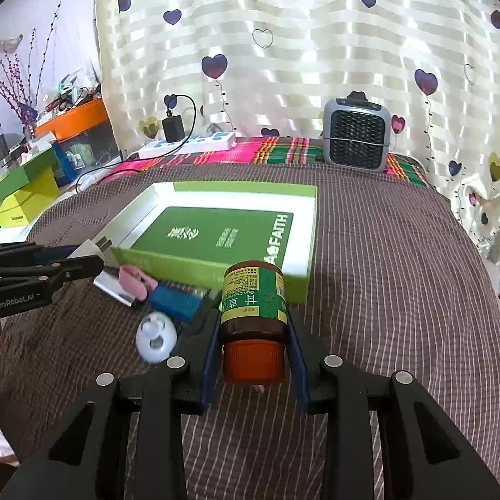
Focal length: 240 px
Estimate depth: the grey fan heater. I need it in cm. 31.5cm
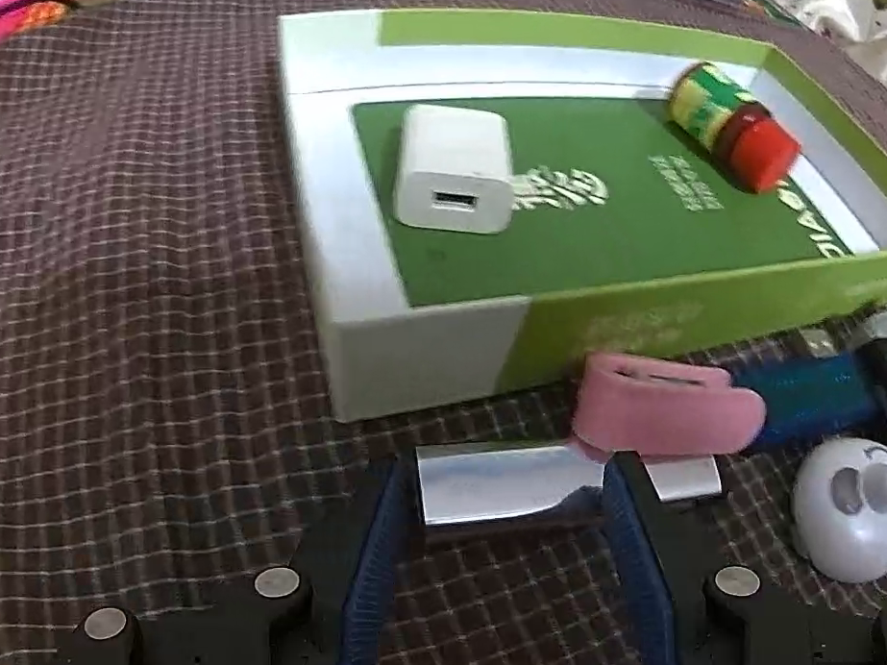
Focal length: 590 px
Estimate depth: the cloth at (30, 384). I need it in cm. 11.5cm
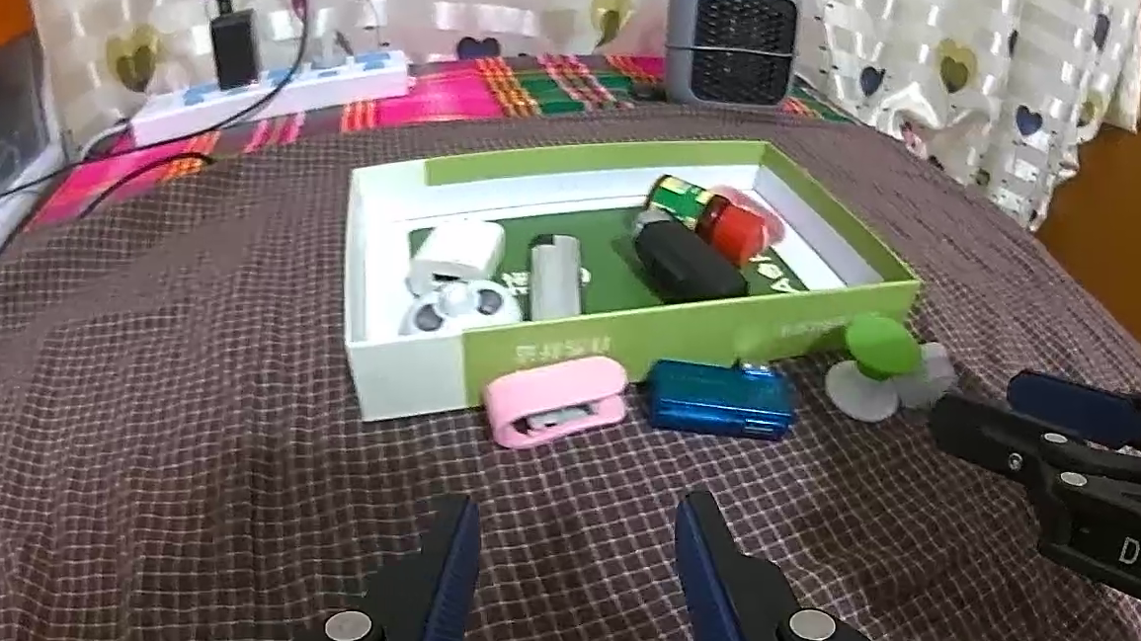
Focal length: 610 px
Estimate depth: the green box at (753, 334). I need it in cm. 23.1cm
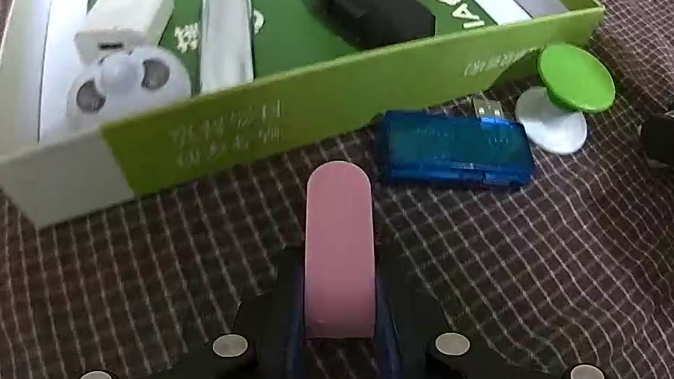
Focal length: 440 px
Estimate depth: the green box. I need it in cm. 10.9cm
